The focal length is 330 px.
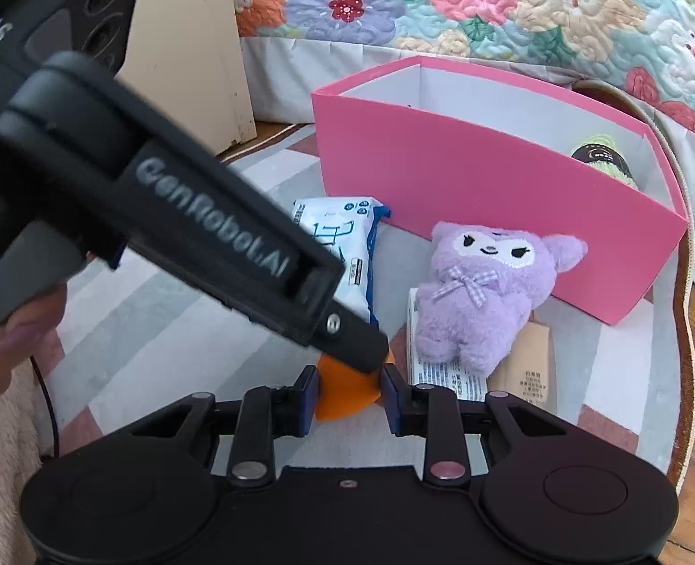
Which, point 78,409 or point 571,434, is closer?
point 571,434

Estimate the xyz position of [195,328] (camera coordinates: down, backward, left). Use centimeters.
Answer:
(3.2, -22.1, 10.9)

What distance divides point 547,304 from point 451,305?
0.12m

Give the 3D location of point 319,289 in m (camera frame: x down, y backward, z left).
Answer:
(0.002, -0.075, 0.006)

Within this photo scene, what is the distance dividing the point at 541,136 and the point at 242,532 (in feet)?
1.37

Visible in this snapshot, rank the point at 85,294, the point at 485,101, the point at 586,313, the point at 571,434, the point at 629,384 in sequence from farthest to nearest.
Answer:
1. the point at 485,101
2. the point at 85,294
3. the point at 586,313
4. the point at 629,384
5. the point at 571,434

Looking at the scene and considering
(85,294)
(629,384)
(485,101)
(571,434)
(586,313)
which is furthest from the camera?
(485,101)

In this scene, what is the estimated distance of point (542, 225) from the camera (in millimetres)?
191

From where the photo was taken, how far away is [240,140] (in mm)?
439

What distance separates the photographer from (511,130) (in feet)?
1.09

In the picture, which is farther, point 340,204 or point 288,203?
point 288,203

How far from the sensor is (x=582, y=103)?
254 mm

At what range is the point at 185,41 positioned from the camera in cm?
29.0

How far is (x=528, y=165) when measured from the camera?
0.17 meters

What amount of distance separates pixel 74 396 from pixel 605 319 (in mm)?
410

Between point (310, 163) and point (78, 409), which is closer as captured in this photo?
point (78, 409)

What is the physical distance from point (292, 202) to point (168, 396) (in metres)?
0.21

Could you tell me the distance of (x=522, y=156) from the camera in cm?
17.0

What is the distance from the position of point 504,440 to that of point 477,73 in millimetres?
385

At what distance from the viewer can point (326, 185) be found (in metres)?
0.30

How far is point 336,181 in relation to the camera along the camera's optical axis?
0.949ft

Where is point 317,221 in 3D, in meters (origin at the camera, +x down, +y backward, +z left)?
(-0.048, -0.260, 0.023)

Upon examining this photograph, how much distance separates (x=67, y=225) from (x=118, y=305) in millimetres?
217
